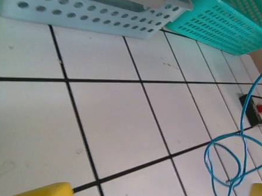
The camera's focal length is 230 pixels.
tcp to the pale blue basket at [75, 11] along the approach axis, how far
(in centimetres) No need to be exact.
18 centimetres
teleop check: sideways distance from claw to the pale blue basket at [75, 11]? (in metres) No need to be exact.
0.08 metres left
